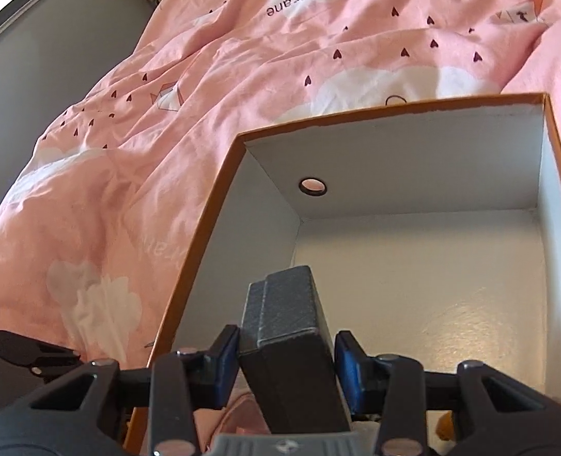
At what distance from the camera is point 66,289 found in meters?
0.401

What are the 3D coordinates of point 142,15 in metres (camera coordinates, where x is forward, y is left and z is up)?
(1.825, 0.771, 1.191)

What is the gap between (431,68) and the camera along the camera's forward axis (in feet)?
1.215

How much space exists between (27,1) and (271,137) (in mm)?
1883

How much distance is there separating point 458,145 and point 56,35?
1.862m

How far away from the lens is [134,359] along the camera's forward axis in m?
0.353

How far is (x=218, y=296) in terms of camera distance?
0.254 m

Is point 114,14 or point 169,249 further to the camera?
point 114,14

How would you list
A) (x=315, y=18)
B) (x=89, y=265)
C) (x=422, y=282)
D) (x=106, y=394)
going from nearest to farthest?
1. (x=106, y=394)
2. (x=422, y=282)
3. (x=89, y=265)
4. (x=315, y=18)

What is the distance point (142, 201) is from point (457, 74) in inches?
15.03

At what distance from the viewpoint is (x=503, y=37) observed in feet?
1.067

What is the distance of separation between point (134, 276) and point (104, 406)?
35.7 centimetres

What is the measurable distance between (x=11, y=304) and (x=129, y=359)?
15.7cm

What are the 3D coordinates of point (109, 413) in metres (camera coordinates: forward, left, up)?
(0.068, 0.036, -0.038)

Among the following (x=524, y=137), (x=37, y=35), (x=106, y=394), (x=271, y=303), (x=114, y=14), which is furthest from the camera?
(x=114, y=14)

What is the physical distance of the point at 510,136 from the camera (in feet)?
0.687

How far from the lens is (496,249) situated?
0.258 meters

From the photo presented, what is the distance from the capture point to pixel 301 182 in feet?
1.027

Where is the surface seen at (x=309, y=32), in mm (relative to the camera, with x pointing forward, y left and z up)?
(545, -43, 303)

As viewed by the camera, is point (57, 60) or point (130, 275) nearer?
point (130, 275)

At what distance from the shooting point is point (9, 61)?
124.0 centimetres

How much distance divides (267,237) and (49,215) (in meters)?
0.307

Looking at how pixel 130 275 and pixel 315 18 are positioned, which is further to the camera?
pixel 315 18
